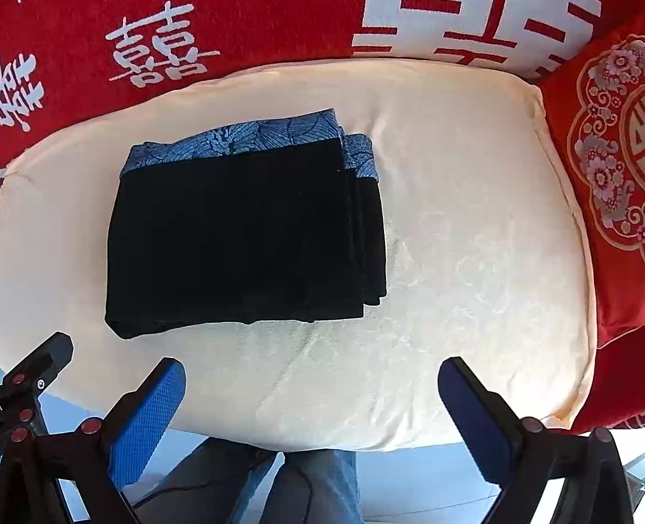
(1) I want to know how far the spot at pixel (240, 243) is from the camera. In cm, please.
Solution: 28.8
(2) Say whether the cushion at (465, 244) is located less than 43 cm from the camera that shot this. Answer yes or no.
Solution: yes
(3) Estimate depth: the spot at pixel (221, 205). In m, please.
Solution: 0.294
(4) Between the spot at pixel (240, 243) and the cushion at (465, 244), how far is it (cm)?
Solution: 25.3
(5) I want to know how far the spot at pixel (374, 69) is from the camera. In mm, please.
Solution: 364
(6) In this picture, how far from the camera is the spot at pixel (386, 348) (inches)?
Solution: 12.5
